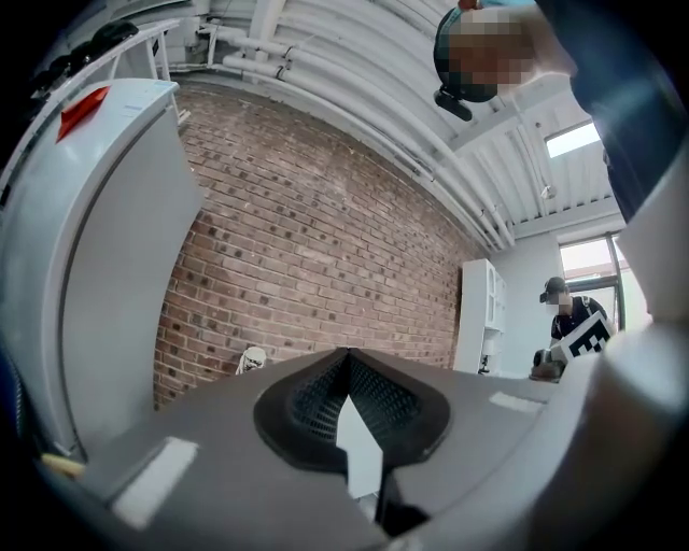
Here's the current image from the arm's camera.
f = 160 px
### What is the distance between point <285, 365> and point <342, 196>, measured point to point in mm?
1022

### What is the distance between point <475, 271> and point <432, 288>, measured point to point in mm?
547

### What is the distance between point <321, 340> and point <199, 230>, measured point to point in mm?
791

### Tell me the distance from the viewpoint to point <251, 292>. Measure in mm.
673

